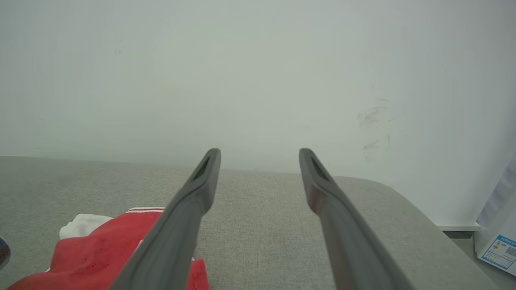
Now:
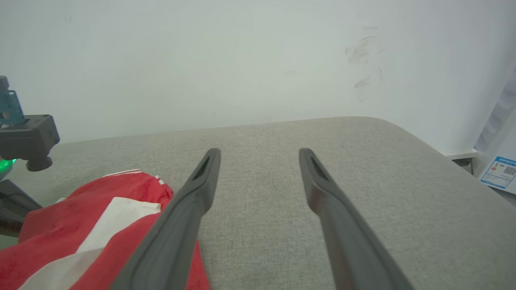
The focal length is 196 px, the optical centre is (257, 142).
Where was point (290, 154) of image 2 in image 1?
[300, 213]
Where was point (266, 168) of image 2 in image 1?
[278, 225]
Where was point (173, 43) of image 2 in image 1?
[205, 87]
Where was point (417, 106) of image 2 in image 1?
[421, 174]
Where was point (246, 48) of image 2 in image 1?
[269, 101]
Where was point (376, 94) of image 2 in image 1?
[383, 158]
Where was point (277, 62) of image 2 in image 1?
[295, 117]
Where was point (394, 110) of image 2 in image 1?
[399, 175]
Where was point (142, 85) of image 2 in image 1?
[169, 118]
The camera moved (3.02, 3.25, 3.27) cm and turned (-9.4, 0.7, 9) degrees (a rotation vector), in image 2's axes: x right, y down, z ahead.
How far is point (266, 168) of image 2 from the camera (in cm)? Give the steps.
Same point in image 1: (278, 225)
Lens distortion: small
With the camera's turn undone = (278, 225) rotated by (9.4, -0.7, -9) degrees = (284, 185)
Parallax in x = 284 - 266 = 18 px
Pixels from centre = 284 - 257 = 27 px
Depth = (focal length · move right - pixels from centre · move ahead) / parallax = (196 · 3.02 - 27 · 3.27) / 18 = (591.92 - 88.29) / 18 = 503.63 / 18 = 28.0 cm
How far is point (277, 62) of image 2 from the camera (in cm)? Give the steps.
Same point in image 1: (295, 117)
Lens distortion: small
With the camera's turn undone = (295, 117) rotated by (9.4, -0.7, -9) degrees = (287, 78)
Parallax in y = 78 - 62 = 16 px
Pixels from centre = 78 - 142 = -64 px
Depth = (focal length · move down - pixels from centre · move ahead) / parallax = (196 · 3.25 - (-64) · 3.27) / 16 = (637 - (-209.28)) / 16 = 846.28 / 16 = 52.9 cm
